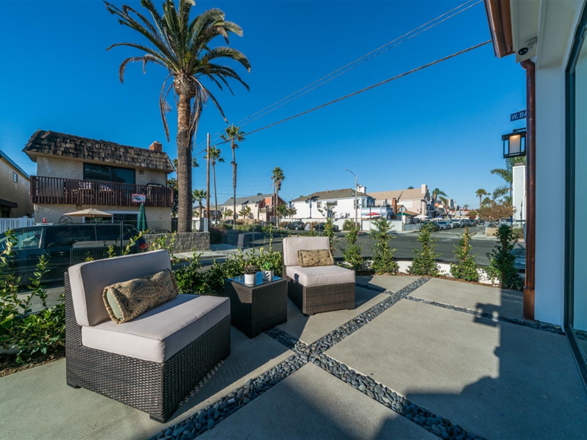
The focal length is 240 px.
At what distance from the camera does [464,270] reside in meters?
5.07

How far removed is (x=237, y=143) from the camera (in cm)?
2311

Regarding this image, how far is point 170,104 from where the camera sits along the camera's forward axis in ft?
27.3

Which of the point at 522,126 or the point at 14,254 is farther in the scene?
the point at 522,126

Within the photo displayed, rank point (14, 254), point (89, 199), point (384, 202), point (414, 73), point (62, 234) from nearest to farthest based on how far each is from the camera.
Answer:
point (14, 254), point (62, 234), point (414, 73), point (89, 199), point (384, 202)

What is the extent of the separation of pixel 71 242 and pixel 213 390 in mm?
3134

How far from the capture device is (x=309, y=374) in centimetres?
209

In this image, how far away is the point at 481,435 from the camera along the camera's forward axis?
4.95ft

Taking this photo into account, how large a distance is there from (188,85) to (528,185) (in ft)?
29.6

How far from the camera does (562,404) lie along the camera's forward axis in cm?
177

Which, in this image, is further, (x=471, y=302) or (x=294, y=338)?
(x=471, y=302)

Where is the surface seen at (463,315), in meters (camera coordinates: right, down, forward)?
(2.34, 1.32, 3.37)

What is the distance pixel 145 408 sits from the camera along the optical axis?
5.27 ft

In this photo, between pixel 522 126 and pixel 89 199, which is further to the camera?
pixel 89 199

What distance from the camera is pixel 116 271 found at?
2.02 metres

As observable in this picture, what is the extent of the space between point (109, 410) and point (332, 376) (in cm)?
168

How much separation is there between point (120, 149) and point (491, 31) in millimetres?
13415

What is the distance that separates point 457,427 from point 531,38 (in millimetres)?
3798

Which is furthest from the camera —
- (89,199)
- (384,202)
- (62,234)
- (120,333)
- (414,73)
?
(384,202)

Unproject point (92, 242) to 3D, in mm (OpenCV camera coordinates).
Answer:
(-2797, 315, 3290)

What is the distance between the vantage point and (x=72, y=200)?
9881 mm

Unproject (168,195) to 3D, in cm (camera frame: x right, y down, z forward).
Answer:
(-642, -123, 1218)

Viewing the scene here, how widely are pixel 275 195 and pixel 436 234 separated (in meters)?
19.8
